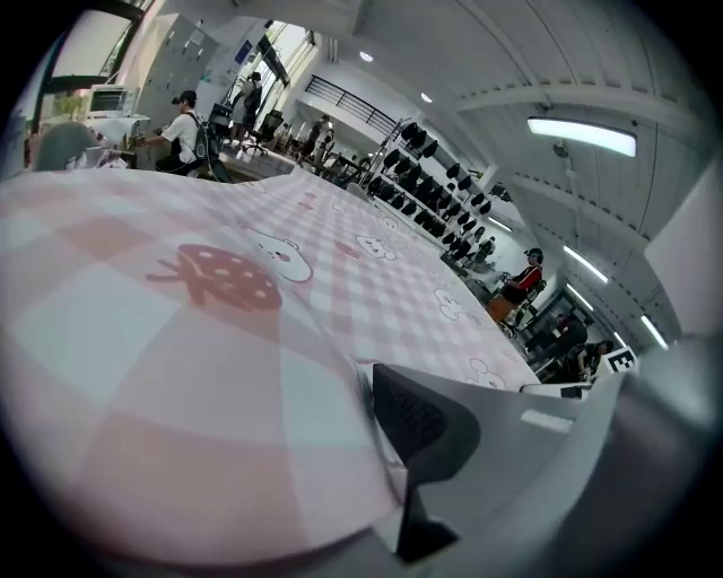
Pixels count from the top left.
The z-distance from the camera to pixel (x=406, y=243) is two feet.
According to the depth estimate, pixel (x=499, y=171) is eight feet from the camera.
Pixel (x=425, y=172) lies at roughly seven feet from the camera.
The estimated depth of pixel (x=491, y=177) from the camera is eight feet.
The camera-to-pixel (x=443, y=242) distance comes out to nine feet.
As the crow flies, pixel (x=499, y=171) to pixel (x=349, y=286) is fourteen feet.
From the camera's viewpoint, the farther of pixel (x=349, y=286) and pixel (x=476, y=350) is pixel (x=476, y=350).
